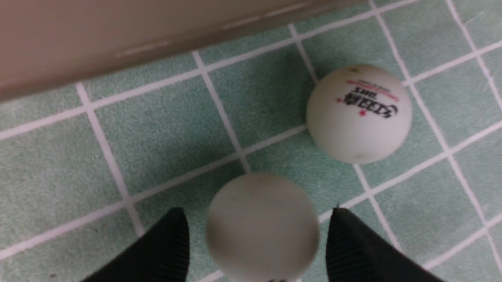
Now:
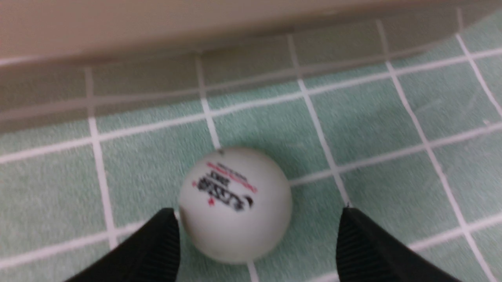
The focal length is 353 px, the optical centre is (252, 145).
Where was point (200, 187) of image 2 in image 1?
[347, 102]
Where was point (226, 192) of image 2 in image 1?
[375, 103]
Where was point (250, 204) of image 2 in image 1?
[395, 111]
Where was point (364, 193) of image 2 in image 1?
[435, 100]
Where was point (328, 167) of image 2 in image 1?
[404, 80]
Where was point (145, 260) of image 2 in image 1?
on the gripper
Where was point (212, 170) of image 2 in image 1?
[356, 86]
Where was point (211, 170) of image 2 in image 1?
[356, 87]
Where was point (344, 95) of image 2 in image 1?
[407, 12]
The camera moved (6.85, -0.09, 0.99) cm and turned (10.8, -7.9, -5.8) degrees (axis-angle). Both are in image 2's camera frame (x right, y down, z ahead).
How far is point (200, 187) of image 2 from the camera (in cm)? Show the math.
Same point in image 1: (347, 102)
Lens distortion: small
Corrected for the turn = (347, 102) rotated by (-10.8, 7.9, 5.8) degrees = (402, 181)
Disparity in x = 402 − 200 = 202 px
Pixels from centre = 402 − 252 = 150 px
Depth = (focal length × move right − pixels from centre × move ahead) ÷ disparity = (353 × 6.85 − 150 × 0.99) ÷ 202 = (2418.05 − 148.5) ÷ 202 = 2269.55 ÷ 202 = 11.2 cm
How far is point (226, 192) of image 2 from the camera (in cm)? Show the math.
Same point in image 1: (375, 103)
Lens distortion: small
Corrected for the turn = (375, 103) rotated by (-10.8, 7.9, 5.8) degrees = (433, 185)
Disparity in x = 433 − 226 = 207 px
Pixels from centre = 433 − 252 = 181 px
Depth = (focal length × move right − pixels from centre × move ahead) ÷ disparity = (353 × 6.85 − 181 × 0.99) ÷ 207 = (2418.05 − 179.19) ÷ 207 = 2238.86 ÷ 207 = 10.8 cm
